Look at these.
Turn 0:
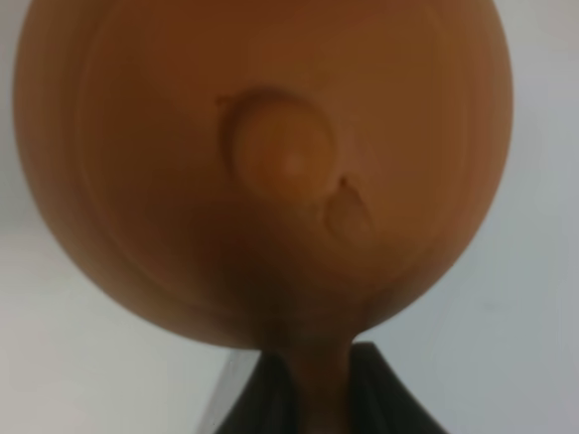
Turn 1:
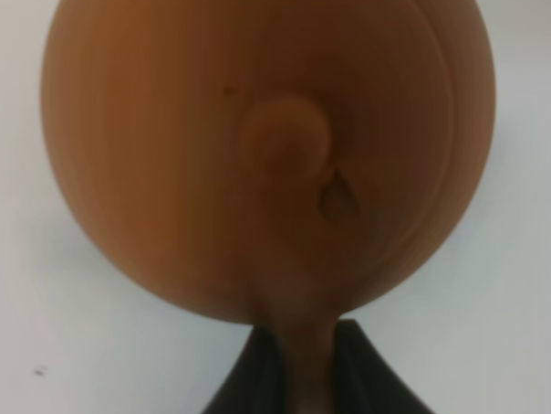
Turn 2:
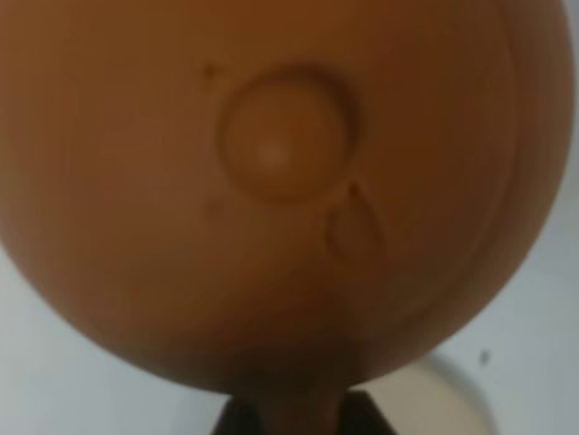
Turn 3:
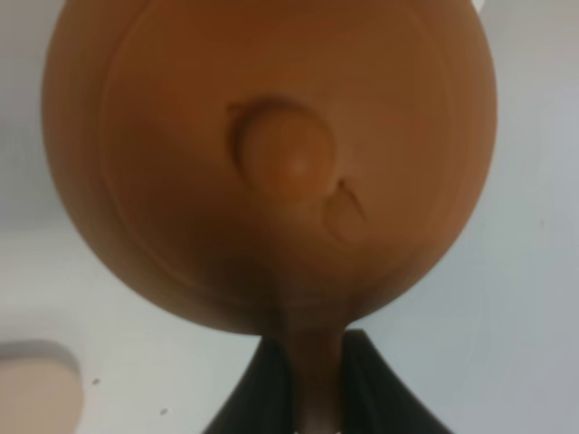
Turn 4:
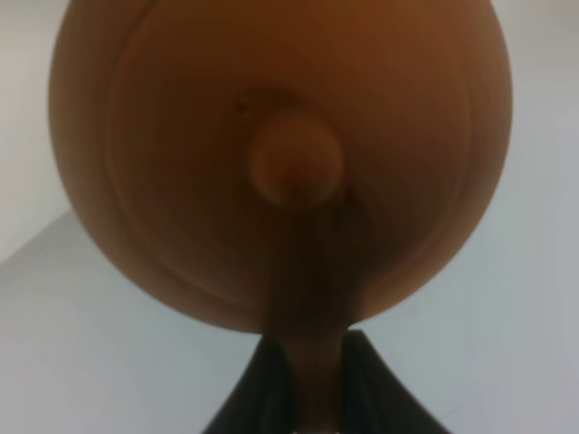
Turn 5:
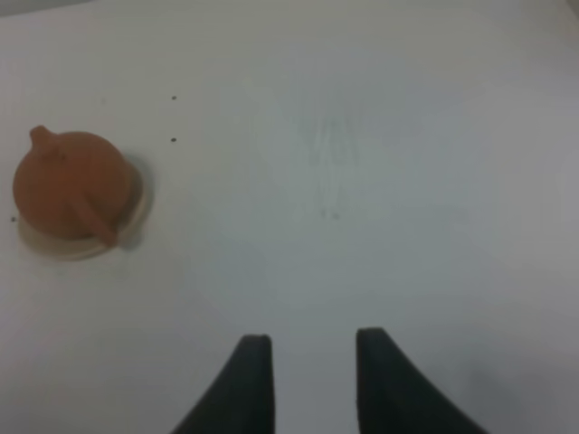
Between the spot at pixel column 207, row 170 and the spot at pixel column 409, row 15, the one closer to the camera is the spot at pixel column 207, row 170.
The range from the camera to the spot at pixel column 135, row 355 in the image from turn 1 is 22cm.
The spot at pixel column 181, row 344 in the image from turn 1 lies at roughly 23cm from the camera.
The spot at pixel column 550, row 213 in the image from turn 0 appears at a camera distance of 23cm.
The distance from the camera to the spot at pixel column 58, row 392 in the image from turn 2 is 26cm.
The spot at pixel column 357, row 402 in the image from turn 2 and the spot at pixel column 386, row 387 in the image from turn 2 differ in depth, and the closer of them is the spot at pixel column 357, row 402 in the image from turn 2.
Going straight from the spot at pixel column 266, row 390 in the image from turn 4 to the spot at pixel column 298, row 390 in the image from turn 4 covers 2cm.
